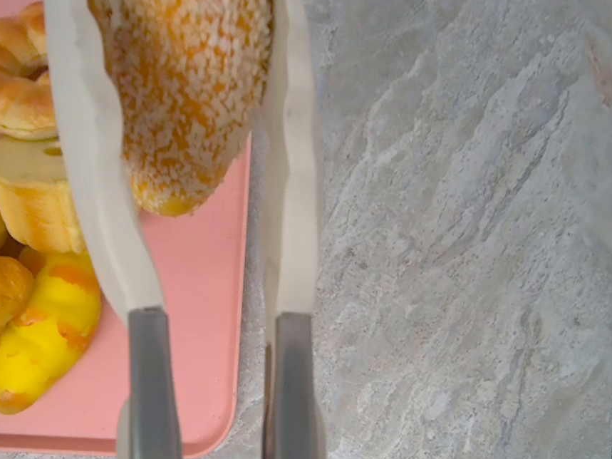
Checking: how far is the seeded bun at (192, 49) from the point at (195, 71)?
0.4 cm

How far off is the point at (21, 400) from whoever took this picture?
25.7 cm

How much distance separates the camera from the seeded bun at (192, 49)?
11.7 cm

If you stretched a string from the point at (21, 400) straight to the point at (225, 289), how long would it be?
14.8 cm

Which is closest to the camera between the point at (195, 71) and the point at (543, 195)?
the point at (195, 71)

